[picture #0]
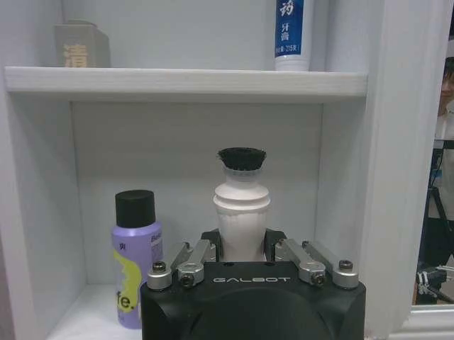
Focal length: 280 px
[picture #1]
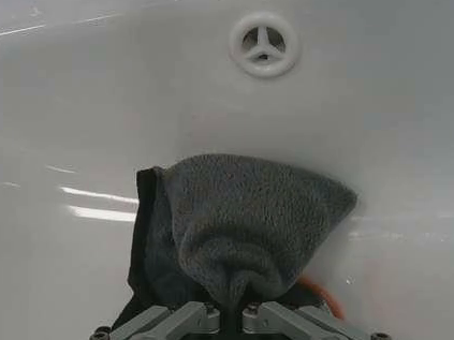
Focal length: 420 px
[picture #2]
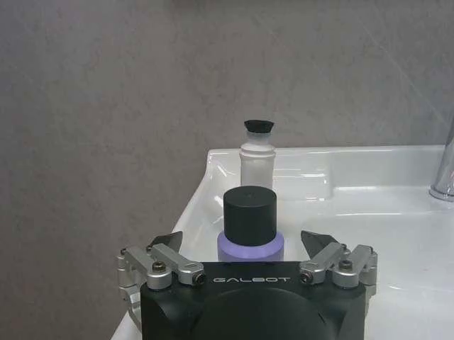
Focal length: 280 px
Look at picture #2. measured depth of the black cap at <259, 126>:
11 in
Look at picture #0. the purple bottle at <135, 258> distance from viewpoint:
10 in
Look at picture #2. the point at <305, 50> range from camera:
18 in
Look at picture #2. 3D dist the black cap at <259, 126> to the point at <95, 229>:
19 in
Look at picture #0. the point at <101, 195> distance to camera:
12 in
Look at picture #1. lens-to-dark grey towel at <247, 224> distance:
7 in
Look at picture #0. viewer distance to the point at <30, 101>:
9 in
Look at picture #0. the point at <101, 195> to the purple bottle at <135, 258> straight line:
4 in
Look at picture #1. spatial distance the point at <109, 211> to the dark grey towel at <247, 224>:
4 in
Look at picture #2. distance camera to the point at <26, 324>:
29 in
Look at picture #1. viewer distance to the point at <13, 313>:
10 in
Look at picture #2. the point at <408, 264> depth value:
16 in
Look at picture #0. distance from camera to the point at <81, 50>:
9 in
